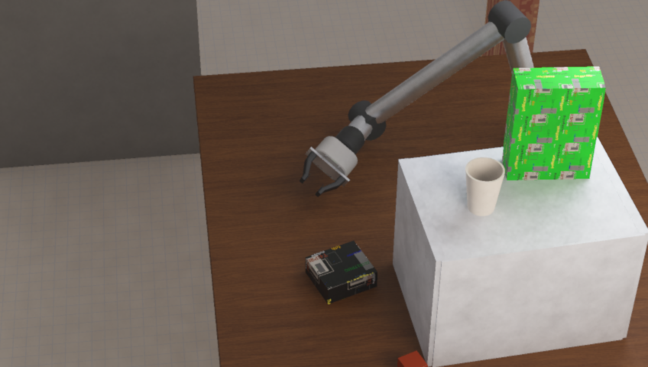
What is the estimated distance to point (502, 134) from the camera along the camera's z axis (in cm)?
298.6

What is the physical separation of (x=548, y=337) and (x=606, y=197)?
0.28m

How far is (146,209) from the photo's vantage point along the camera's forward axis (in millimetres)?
3793

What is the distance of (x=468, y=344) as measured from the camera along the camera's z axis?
2459 mm

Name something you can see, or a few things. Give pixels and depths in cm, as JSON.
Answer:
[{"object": "box", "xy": [552, 123], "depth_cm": 238.4}]

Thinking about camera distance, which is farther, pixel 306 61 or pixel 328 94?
pixel 306 61

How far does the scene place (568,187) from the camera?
2.45 meters

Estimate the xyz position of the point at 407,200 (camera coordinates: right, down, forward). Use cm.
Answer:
(15.0, 3.1, 247.4)

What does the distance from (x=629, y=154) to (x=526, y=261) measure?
692 mm

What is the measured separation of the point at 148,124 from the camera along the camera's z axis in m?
3.88

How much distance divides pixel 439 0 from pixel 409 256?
2.21 meters

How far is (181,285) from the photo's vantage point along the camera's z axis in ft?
11.72

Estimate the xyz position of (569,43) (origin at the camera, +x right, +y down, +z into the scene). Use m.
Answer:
(0.785, -0.446, 4.400)

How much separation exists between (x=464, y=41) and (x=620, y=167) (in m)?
0.47

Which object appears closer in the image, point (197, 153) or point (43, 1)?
point (43, 1)

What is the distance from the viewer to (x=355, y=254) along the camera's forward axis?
263.9 centimetres

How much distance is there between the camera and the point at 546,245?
2342 mm
